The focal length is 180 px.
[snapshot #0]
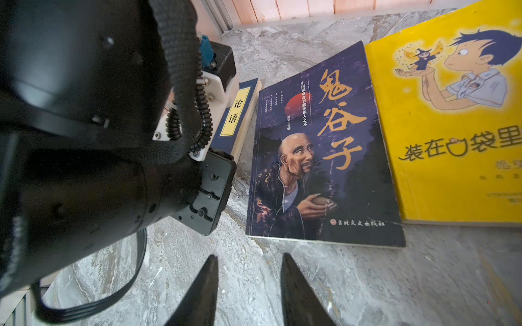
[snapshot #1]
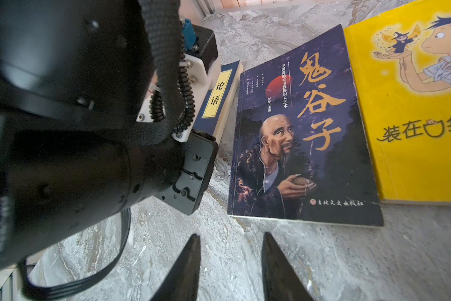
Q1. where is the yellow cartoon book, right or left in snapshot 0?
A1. right

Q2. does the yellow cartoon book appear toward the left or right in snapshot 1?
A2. right

